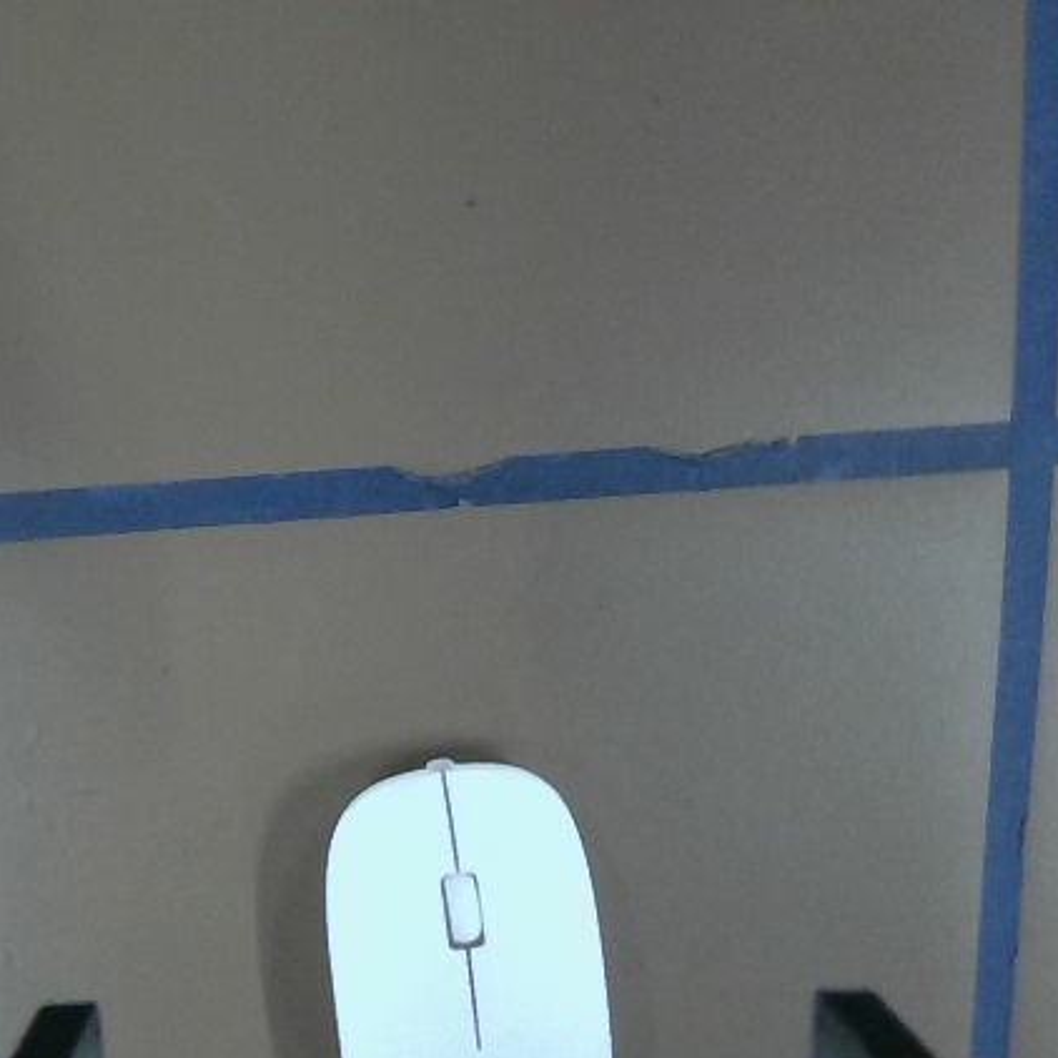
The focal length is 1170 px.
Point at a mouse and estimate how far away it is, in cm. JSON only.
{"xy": [462, 908], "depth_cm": 23.9}
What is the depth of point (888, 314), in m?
0.24
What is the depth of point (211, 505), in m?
0.24
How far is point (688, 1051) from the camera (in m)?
0.28
